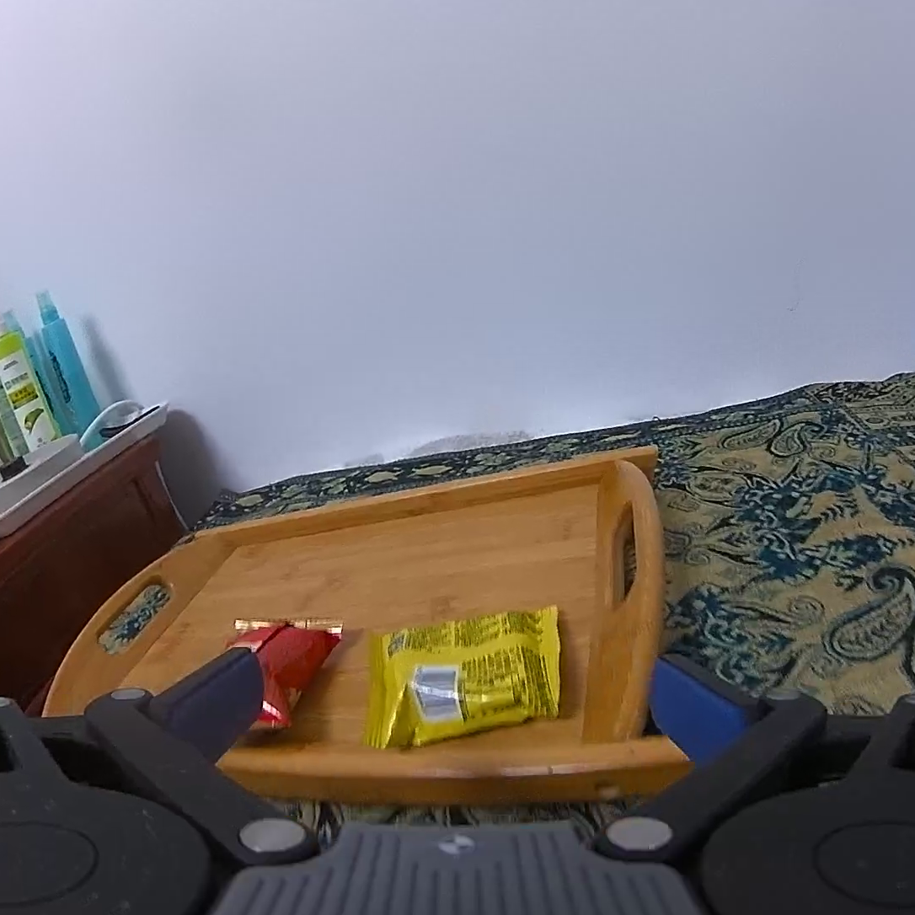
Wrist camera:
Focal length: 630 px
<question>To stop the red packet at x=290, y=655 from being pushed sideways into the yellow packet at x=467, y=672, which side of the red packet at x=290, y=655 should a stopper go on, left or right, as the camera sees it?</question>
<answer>right</answer>
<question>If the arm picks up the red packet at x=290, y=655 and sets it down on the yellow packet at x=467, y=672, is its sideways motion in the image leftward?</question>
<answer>no</answer>
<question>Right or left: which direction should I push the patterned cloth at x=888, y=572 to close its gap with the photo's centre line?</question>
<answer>left</answer>
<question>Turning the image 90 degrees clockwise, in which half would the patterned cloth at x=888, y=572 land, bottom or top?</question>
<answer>bottom</answer>
